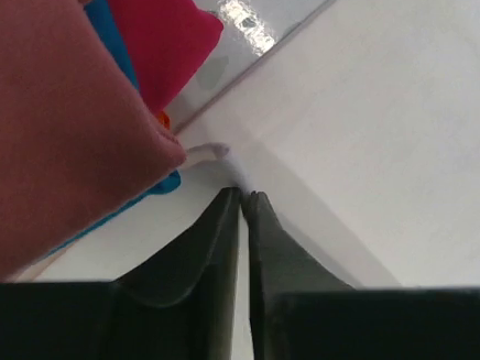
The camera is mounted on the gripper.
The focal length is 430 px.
**Question:** If the camera were level and pointing due north, would the salmon-pink t-shirt near column 7, row 80 be toward the east or west?
**Answer:** west

**Question:** Of the right or left border of the picture, which does the orange-red t-shirt near column 144, row 3 sit nearer to?
**Answer:** left

**Question:** Suppose someone pokes the blue t-shirt near column 122, row 47 so it slides right in the picture; does it go toward the centre or away from the centre of the frame?
**Answer:** toward the centre

